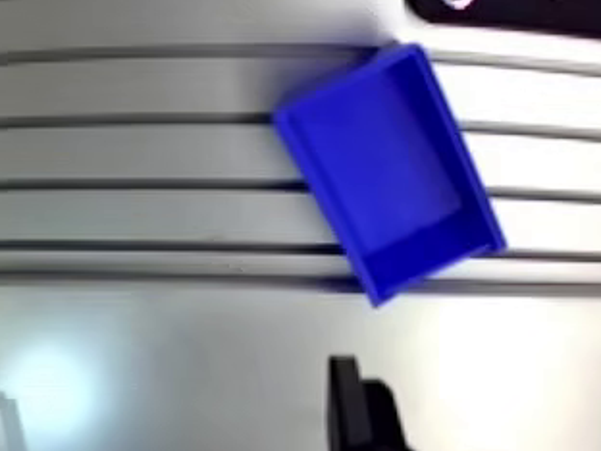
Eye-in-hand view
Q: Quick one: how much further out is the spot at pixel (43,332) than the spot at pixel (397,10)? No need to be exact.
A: 77 mm.
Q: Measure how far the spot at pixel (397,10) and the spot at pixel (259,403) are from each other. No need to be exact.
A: approx 330 mm
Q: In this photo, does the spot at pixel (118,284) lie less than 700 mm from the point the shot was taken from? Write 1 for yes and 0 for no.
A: 1
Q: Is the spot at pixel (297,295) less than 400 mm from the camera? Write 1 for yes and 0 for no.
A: 0
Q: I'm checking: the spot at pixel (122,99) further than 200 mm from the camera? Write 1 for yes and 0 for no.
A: 1
